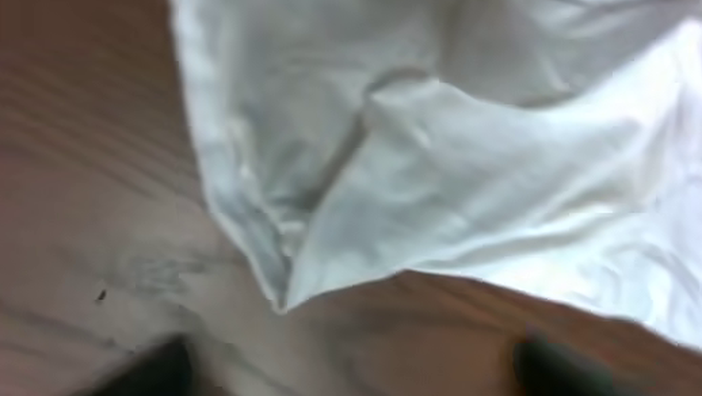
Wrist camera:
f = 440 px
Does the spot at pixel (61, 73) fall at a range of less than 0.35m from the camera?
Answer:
yes
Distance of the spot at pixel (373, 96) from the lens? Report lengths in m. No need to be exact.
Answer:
0.19m
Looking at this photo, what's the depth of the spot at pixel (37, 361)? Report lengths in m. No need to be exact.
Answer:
0.20m
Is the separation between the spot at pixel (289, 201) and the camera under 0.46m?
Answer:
yes
